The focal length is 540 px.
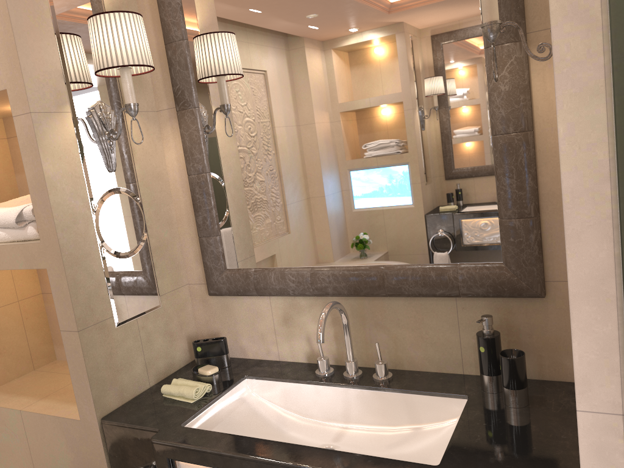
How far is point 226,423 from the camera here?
65.1 inches

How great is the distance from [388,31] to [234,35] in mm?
507

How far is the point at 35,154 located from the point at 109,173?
0.24 meters

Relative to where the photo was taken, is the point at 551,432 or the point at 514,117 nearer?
the point at 551,432

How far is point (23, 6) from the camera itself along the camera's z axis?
1495 mm

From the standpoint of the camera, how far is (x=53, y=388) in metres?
1.97

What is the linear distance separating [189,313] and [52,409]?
0.55 m

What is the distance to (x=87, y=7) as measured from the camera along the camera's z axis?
5.51 ft

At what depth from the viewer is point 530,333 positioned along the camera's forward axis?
149 centimetres

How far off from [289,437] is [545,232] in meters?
0.94

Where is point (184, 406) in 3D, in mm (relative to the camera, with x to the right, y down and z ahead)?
(-389, 526, 1646)

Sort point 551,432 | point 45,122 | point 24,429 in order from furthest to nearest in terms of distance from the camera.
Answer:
point 24,429 → point 45,122 → point 551,432

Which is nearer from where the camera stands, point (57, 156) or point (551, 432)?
point (551, 432)

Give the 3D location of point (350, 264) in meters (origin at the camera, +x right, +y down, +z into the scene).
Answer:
(0.12, 0.10, 1.68)

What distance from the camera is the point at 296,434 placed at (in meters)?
1.63

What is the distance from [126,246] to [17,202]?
433 mm

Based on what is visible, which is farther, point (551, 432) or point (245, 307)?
point (245, 307)

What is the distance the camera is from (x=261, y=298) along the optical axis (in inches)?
74.3

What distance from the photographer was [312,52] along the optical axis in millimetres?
1592

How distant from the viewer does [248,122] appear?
174cm

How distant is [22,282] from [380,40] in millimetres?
1682

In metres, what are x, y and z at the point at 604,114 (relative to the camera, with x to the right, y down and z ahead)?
(0.36, -0.15, 0.66)

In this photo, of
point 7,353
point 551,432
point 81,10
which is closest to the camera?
point 551,432
